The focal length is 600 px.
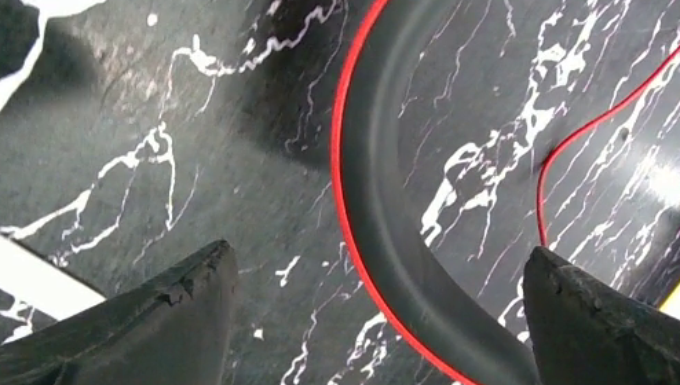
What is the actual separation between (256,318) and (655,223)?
0.376m

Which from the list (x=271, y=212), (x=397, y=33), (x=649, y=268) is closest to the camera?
(x=397, y=33)

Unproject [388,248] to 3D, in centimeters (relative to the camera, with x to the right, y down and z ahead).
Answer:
(1.5, 1.7, 18.2)

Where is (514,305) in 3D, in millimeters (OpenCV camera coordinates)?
(123, 80, 412)

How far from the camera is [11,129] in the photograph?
166 millimetres

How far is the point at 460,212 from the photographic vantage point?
30.8cm

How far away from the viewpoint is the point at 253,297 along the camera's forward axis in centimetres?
25.7

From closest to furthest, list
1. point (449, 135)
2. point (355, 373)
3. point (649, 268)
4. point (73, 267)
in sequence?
point (73, 267) < point (449, 135) < point (355, 373) < point (649, 268)

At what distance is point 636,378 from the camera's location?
0.079 metres

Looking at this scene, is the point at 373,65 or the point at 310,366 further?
the point at 310,366

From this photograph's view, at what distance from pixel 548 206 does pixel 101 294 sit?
0.857 ft

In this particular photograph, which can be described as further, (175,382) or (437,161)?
(437,161)

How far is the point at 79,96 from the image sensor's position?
17.1cm

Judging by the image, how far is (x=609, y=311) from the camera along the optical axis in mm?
94

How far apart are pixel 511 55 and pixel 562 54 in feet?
0.125

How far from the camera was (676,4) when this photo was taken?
318 mm

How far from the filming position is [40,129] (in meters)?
0.171

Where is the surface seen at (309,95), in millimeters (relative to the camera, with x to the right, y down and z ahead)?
(-11, -35, 214)

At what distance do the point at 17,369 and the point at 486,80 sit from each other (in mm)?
228

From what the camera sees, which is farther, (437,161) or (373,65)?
(437,161)

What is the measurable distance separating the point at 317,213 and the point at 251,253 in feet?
0.103

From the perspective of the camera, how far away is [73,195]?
0.187 meters
